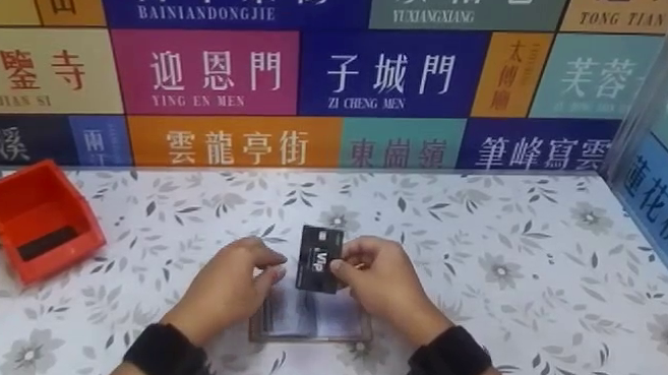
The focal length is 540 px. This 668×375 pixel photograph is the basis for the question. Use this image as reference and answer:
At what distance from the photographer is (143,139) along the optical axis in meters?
0.962

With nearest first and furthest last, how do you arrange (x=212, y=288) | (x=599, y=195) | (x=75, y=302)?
(x=212, y=288) < (x=75, y=302) < (x=599, y=195)

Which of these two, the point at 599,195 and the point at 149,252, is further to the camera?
the point at 599,195

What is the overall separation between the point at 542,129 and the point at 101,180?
2.674ft

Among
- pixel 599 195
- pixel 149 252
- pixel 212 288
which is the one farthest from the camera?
pixel 599 195

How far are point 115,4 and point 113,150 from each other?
0.293m

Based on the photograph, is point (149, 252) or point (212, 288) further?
point (149, 252)

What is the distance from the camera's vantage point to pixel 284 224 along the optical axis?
2.867 feet

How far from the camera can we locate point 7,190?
30.70 inches

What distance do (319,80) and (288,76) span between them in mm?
54

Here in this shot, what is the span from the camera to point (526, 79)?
951mm

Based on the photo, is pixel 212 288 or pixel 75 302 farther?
pixel 75 302

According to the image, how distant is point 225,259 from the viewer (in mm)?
623

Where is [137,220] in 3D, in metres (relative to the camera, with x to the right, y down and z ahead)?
(-0.323, 0.054, 0.858)

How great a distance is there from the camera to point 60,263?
74.5 centimetres

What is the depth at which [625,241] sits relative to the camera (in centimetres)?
92.5

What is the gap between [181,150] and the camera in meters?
0.979

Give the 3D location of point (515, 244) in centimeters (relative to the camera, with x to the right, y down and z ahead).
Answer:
(28.8, 9.0, 89.8)

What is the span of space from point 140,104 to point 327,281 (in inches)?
18.82

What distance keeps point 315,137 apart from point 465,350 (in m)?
0.511

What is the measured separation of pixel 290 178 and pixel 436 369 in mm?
467

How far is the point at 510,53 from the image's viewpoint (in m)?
0.919

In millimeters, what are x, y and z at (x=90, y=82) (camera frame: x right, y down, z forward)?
(-418, -180, 878)
